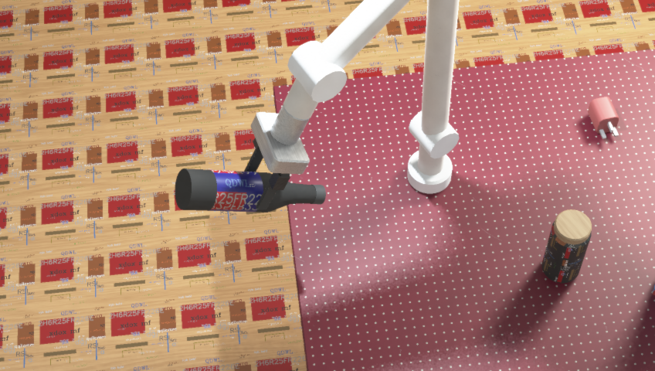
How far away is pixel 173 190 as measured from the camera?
2.89 meters

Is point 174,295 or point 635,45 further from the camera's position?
point 635,45

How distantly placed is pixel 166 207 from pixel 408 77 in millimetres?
857

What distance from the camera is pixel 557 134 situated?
216.2 cm

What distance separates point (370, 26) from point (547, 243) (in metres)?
0.53

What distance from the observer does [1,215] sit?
285.7 cm

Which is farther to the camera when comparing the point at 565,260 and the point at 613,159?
the point at 613,159

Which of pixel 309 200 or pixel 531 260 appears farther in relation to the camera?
pixel 531 260

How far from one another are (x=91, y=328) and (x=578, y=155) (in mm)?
1166

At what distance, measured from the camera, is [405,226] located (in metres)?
2.06

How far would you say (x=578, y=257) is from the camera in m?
1.93

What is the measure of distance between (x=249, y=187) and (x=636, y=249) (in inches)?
26.63

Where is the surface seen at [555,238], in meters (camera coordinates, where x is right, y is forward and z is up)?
(0.355, 1.904, -0.082)

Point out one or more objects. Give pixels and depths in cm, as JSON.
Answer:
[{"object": "charger", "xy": [603, 116], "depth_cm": 212.9}, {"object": "bottle", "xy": [237, 191], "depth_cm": 178.1}]

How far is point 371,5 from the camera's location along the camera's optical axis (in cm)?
163.8

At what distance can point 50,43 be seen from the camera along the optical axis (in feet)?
10.33

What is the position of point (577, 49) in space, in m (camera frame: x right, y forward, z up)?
(0.638, 3.126, 0.346)

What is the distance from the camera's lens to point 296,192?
6.059 feet
